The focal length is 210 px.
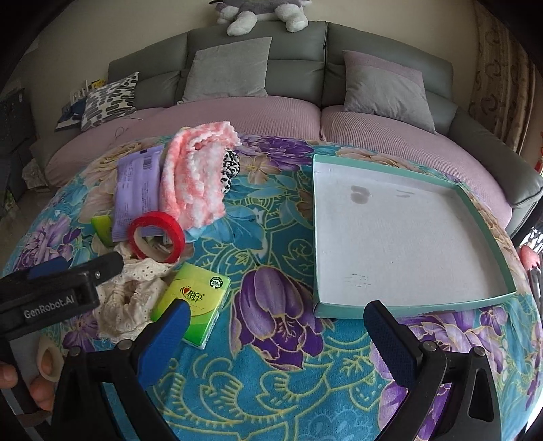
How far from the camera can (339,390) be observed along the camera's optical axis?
12.1 cm

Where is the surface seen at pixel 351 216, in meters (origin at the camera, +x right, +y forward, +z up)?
(0.093, 0.242, 0.028)

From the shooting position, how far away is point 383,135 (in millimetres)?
470

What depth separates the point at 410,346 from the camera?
0.204 feet

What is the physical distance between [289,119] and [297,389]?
0.594m

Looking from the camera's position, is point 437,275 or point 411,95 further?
point 411,95

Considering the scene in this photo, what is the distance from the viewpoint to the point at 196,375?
129 millimetres

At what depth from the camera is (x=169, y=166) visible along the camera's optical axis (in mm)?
187

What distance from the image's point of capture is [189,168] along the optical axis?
18.4cm

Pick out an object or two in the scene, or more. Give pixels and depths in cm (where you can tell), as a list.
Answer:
- teal-rimmed shallow tray (407,307): 13.5 cm
- floral blue tablecloth (278,390): 12.5 cm
- grey sofa (305,51)
- pink-and-white knitted cloth (193,176): 18.1 cm

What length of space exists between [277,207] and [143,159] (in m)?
0.170

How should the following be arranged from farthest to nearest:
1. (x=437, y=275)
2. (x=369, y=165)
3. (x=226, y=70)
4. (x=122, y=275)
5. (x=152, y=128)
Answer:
(x=226, y=70) → (x=152, y=128) → (x=369, y=165) → (x=437, y=275) → (x=122, y=275)

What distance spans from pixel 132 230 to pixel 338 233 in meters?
0.212

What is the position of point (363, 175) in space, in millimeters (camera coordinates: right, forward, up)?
(138, 294, 99)

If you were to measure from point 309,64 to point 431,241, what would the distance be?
0.986 metres

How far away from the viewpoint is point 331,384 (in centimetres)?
12.5

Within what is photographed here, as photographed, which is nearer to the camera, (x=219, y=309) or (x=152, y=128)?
(x=219, y=309)

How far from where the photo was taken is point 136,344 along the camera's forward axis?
62 mm
